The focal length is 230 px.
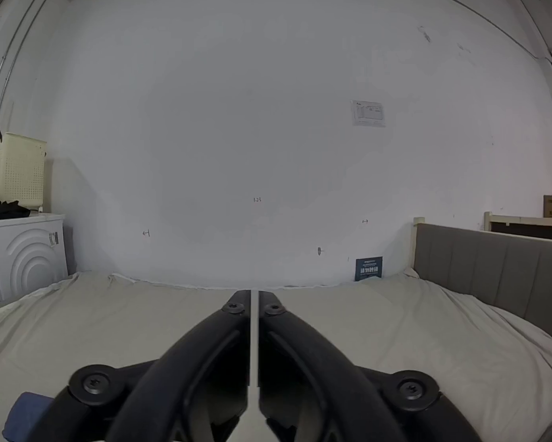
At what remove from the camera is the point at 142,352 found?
522 millimetres

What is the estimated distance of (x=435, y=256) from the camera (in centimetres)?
99.5

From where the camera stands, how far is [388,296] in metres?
0.95

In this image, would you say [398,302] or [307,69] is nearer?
[398,302]

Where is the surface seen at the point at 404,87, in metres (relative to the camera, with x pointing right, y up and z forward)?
(0.896, 0.859, 1.193)

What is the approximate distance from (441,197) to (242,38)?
1677 millimetres

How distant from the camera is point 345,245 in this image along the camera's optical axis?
1.26 metres

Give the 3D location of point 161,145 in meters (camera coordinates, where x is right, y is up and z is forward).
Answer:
(-0.655, 0.423, 1.129)

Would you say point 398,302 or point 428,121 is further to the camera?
point 428,121

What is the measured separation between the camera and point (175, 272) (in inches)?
47.31

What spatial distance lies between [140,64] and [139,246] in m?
1.20

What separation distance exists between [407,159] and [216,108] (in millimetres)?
1197

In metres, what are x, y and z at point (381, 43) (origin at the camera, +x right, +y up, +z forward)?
(0.784, 1.215, 1.150)

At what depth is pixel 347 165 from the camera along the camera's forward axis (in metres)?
1.22

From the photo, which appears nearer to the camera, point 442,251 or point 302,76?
point 442,251

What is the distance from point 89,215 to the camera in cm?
113.7

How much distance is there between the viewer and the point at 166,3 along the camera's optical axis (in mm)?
1001

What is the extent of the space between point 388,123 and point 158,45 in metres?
1.60

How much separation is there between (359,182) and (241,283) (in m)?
0.88

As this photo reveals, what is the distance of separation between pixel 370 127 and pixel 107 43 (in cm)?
201.2

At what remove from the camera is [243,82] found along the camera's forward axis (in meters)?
1.12
